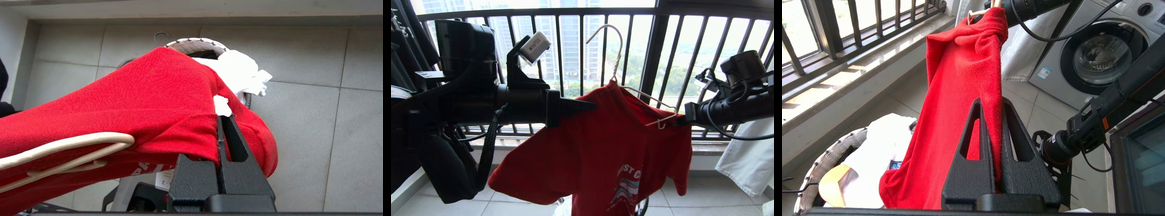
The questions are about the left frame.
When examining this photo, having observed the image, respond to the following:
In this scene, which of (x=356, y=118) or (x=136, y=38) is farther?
(x=136, y=38)

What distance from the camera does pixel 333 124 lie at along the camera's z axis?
0.744 m

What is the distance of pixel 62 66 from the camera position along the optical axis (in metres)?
1.270

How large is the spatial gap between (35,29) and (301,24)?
1641mm

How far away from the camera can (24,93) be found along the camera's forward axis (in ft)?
4.422

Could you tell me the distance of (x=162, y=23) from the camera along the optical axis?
3.333ft

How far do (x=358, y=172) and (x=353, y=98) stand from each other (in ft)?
0.896

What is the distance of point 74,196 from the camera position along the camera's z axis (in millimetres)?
1153

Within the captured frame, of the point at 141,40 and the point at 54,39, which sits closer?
the point at 141,40

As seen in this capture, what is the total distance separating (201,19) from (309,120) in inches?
25.34

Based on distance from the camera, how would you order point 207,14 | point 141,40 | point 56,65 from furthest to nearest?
point 56,65, point 141,40, point 207,14

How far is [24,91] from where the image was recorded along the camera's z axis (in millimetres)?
1348

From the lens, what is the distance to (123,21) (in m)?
1.075

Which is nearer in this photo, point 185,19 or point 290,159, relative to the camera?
point 290,159

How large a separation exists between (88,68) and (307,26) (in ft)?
3.908

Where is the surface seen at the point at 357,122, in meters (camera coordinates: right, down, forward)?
(0.619, 0.057, 0.719)

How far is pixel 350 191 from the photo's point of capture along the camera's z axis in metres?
0.702

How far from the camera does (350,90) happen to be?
0.736 meters

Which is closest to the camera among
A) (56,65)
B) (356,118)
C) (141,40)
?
(356,118)

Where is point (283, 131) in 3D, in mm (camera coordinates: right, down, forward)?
(377, 98, 799)

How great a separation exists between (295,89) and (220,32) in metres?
0.426

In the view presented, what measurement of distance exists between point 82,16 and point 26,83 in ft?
2.321

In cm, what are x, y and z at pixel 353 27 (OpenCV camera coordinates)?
(62.6, -31.0, 75.1)
